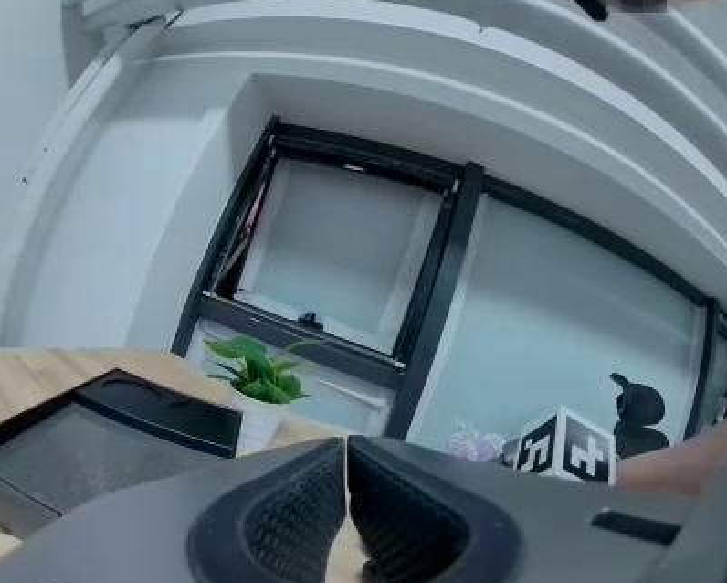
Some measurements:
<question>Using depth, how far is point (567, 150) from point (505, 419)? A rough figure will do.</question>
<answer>approximately 41 inches</answer>
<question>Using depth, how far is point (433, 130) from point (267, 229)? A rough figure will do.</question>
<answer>approximately 32 inches</answer>
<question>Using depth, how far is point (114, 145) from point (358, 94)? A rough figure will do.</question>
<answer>approximately 41 inches</answer>
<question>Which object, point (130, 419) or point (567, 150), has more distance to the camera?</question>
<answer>point (567, 150)</answer>
